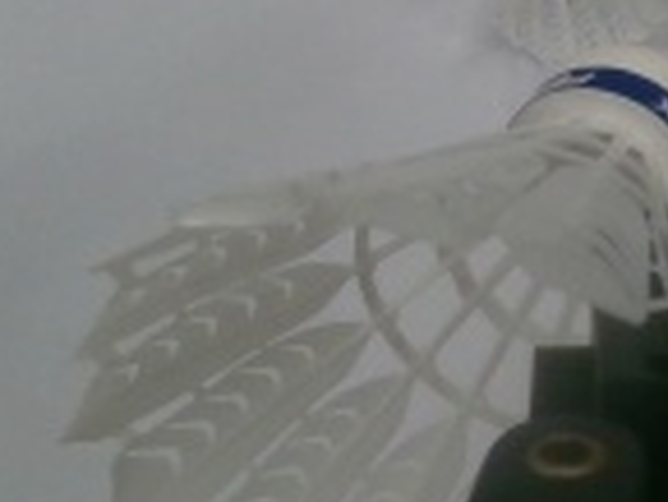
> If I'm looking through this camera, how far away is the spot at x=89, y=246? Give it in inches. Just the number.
11.2
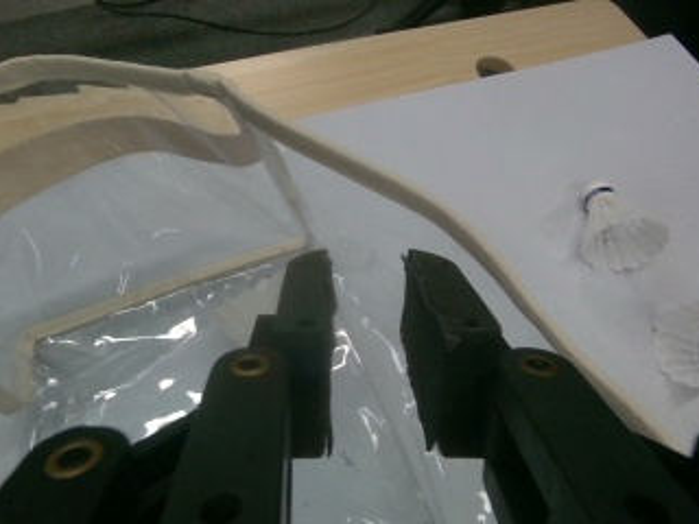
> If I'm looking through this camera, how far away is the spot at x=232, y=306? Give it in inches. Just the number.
13.1
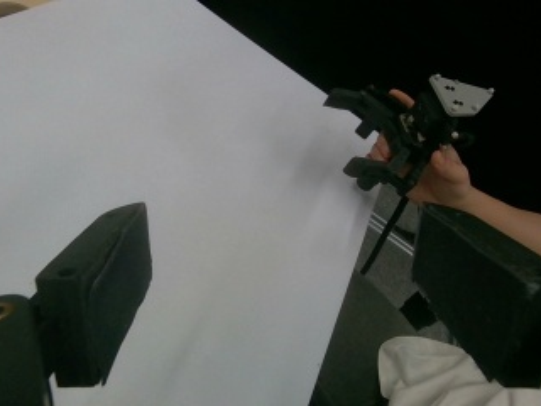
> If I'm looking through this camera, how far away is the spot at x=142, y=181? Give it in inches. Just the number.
14.6
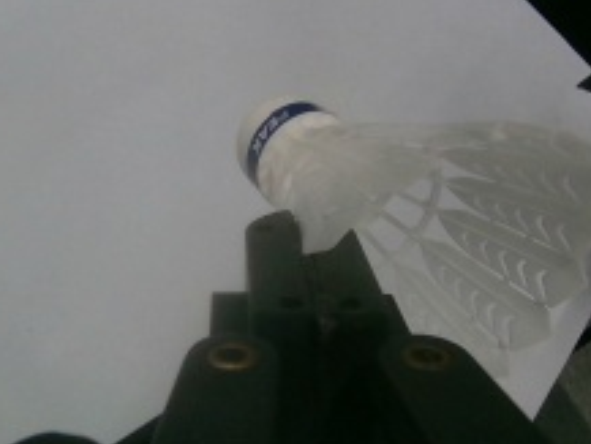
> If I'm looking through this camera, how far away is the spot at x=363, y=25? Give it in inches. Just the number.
17.8
